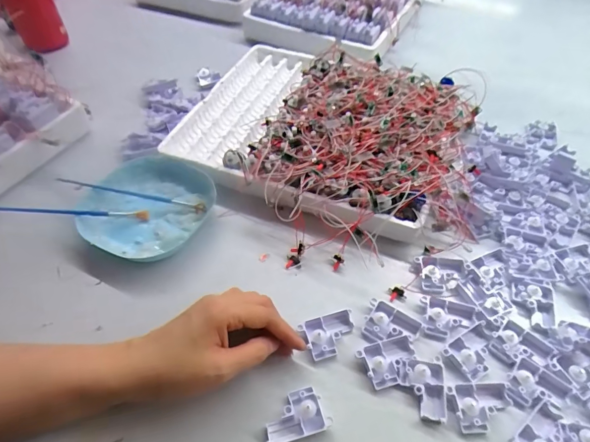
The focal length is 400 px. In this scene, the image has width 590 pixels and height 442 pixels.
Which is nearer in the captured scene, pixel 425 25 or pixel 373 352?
pixel 373 352

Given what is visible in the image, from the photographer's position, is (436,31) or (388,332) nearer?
(388,332)

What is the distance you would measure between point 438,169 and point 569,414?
254 mm

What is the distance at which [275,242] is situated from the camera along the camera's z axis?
42.5 centimetres

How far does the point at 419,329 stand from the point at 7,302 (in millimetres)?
388

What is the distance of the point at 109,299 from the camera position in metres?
0.388

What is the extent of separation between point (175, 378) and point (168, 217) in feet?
0.653

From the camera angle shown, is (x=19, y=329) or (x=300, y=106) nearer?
(x=19, y=329)

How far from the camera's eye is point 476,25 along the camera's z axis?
71.1 cm

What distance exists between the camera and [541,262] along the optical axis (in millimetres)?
411

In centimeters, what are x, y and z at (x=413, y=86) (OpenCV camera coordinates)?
(16.1, -18.3, 53.5)

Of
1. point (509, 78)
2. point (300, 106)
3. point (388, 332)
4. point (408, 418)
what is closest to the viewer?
point (408, 418)

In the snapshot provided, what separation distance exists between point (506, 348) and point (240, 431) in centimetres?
24.1

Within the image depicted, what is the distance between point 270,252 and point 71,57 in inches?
26.42

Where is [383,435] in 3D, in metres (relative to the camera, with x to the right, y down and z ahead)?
(0.070, 0.169, 0.312)

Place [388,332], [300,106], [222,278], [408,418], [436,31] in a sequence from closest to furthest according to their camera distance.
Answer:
1. [408,418]
2. [388,332]
3. [222,278]
4. [300,106]
5. [436,31]

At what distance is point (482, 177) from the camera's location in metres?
0.487

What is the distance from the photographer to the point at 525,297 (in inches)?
15.33

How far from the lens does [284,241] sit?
0.425m

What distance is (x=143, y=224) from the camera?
1.433ft

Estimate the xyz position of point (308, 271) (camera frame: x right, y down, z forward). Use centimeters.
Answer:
(1.4, 5.2, 40.8)

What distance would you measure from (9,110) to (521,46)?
31.29 inches

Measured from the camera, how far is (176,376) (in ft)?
0.950
